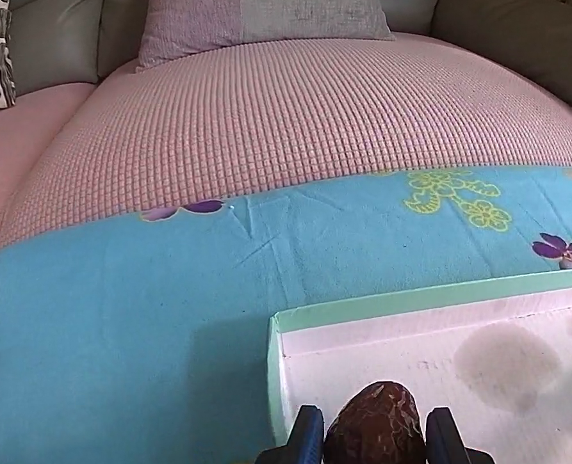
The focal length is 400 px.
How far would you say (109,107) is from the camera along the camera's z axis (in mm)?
442

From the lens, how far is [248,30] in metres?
0.555

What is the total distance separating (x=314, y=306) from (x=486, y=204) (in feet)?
0.568

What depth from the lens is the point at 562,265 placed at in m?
0.210

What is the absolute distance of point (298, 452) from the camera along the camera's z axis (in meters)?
0.083

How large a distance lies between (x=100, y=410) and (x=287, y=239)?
0.141 m

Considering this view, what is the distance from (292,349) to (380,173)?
17.1 cm

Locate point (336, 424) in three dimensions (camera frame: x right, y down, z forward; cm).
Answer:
(1.4, 5.7, 10.7)

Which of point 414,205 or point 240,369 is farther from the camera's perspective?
point 414,205

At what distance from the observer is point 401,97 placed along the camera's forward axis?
1.281 ft

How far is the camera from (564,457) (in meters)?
0.119

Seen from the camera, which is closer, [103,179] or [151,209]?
[151,209]

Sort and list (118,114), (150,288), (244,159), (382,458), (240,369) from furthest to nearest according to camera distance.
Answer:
1. (118,114)
2. (244,159)
3. (150,288)
4. (240,369)
5. (382,458)

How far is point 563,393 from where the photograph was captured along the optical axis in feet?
0.472

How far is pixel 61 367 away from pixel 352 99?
34.4 cm

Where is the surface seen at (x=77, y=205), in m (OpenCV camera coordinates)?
(-0.182, -0.031, 0.309)

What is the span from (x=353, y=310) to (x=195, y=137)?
24.8 centimetres

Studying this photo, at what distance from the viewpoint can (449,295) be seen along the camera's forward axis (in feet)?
0.551

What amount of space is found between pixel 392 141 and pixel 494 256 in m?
0.156

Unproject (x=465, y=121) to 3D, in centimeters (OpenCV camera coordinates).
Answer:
(17.5, -12.0, 36.4)

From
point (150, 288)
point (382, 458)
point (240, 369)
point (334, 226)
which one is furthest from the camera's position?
point (334, 226)

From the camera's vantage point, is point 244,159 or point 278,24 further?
point 278,24

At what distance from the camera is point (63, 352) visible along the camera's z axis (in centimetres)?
18.4
